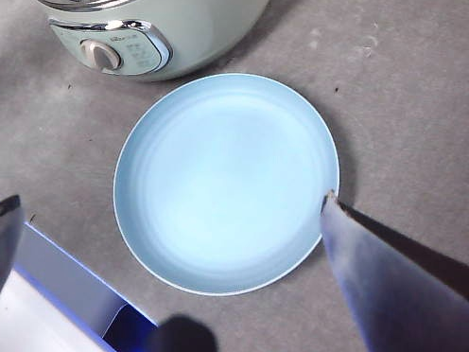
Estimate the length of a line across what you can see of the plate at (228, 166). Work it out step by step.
Physical span ≈ 19.8 cm
Opposite edges: (186, 290), (263, 77)
Apparent span = √((263 - 186)² + (290 - 77)²) = 226 px
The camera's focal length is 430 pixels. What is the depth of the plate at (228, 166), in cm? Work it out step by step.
Depth = focal length × physical span / apparent span = 430 × 19.8 / 226 = 37.7 cm
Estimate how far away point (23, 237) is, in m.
0.461
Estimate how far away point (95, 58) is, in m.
0.396
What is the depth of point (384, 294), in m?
0.101
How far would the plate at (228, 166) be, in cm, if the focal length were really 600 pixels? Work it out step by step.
Depth = focal length × physical span / apparent span = 600 × 19.8 / 226 = 52.6 cm
